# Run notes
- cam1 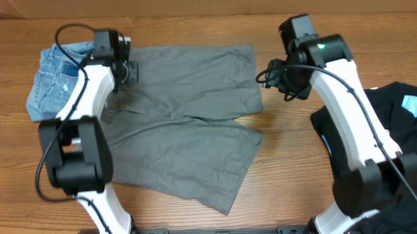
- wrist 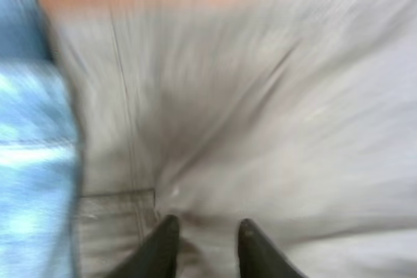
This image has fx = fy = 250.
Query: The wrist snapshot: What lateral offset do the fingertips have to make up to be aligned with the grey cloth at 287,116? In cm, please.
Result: right by 4.9 centimetres
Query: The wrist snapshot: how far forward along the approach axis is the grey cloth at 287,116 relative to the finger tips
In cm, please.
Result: about 7.8 centimetres
